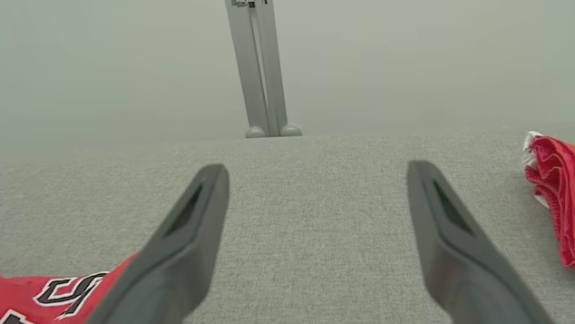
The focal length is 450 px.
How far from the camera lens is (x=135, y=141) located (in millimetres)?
903

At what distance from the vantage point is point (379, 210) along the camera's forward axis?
1.249 feet

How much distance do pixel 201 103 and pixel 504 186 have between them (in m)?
0.589

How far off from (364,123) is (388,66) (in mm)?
116

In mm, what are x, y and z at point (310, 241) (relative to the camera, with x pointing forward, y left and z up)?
(357, -19, -63)

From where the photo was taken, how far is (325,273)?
32.7 centimetres

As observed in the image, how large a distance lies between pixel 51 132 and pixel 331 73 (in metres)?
0.591

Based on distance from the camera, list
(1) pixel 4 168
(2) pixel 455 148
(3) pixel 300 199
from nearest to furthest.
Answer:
(3) pixel 300 199, (2) pixel 455 148, (1) pixel 4 168

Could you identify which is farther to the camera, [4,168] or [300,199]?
[4,168]

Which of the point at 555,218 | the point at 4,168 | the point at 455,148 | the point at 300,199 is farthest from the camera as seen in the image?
the point at 4,168

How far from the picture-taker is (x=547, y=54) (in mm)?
706

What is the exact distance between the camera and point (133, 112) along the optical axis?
876 millimetres

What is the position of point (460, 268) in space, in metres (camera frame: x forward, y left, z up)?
(0.079, -0.031, -0.019)

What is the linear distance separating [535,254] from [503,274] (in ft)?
0.940

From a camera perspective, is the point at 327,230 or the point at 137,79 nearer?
the point at 327,230

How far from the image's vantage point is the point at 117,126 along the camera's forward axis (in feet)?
2.944

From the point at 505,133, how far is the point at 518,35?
0.303m

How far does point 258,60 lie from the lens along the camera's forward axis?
2.586ft

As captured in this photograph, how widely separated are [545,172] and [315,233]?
0.187 meters

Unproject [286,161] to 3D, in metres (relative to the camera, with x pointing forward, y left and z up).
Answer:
(0.473, 0.001, 0.001)

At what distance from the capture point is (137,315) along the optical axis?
0.236 feet

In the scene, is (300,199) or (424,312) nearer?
(424,312)

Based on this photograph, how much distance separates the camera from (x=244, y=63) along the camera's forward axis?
792 mm
